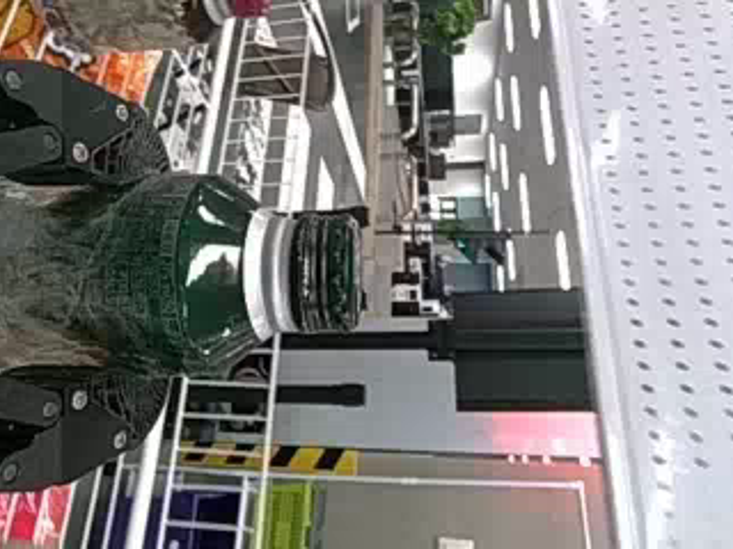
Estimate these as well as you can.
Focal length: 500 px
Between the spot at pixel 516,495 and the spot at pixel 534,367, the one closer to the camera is the spot at pixel 534,367.
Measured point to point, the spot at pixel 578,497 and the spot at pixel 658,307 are 1.6 m apart.
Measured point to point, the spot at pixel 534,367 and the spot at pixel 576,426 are 0.7 m apart.
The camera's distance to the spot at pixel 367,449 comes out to 1.9 m.
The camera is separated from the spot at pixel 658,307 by 0.4 m.
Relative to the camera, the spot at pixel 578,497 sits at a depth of 1.7 m.
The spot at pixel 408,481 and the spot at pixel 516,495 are 0.4 m apart.
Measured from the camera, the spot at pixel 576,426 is 1.9 m away.
